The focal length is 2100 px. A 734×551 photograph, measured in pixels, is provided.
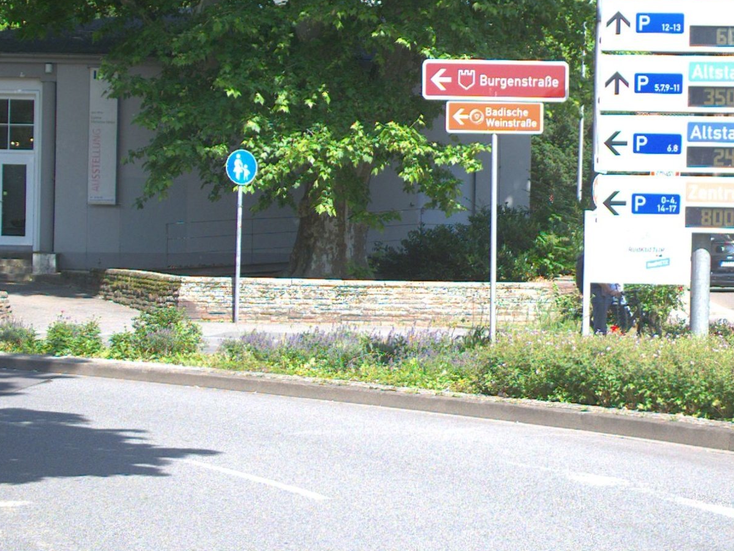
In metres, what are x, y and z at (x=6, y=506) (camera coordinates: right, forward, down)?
(-2.22, 12.93, 1.41)

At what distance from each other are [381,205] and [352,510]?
29407 millimetres

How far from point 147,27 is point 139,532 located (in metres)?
34.8

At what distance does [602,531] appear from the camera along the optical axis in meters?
11.7

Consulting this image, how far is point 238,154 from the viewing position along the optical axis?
4048cm

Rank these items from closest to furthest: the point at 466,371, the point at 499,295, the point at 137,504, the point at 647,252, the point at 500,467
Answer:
the point at 137,504 → the point at 500,467 → the point at 466,371 → the point at 647,252 → the point at 499,295

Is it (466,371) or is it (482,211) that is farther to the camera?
(482,211)

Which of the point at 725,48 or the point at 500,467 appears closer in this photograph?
the point at 500,467

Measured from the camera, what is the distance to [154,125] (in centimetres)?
4827

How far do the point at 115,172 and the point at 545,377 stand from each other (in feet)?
96.3

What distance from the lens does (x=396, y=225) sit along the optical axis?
4183 centimetres

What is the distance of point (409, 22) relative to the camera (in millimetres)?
38826

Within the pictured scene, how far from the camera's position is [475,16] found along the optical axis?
39.3 metres

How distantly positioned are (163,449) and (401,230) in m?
31.9

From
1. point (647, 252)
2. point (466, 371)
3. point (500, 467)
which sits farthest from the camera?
point (647, 252)

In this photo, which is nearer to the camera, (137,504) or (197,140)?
(137,504)

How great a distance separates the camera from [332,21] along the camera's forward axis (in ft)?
131

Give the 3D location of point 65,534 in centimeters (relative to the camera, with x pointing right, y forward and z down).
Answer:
(-169, 1172, 143)

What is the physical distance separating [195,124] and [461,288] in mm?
7401

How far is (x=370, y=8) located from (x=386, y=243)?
31.0 feet

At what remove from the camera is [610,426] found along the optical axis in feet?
59.9

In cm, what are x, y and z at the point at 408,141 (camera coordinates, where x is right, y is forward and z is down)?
(78, 3905, -247)

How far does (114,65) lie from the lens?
48.1 m
